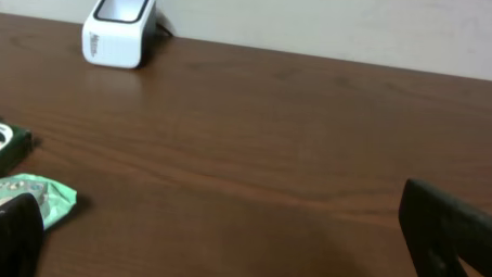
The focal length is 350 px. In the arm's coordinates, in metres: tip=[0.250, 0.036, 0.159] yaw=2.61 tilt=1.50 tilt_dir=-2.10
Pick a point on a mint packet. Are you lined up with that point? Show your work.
Mint packet: pixel (55, 196)
Spot straight below the gripper: below the picture
Error right in the picture ≈ -0.117 m
Error up in the picture ≈ 0.138 m
Picture right, in the arm's axes = (cos(yaw), sin(yaw)) = (cos(2.61), sin(2.61)) = (-0.862, 0.507)
Picture up, in the arm's axes = (-sin(yaw), cos(yaw)) = (-0.507, -0.862)
Move = error right * picture right + error up * picture up = -0.117 * (-0.862, 0.507) + 0.138 * (-0.507, -0.862) = (0.031, -0.178) m
Target = tip + move = (0.250, 0.036) + (0.031, -0.178) = (0.281, -0.142) m
Distance to move = sqrt(0.031^2 + (-0.178)^2) = 0.181 m
Lined up (within 0.02 m)? 0.181 >= 0.02, so no
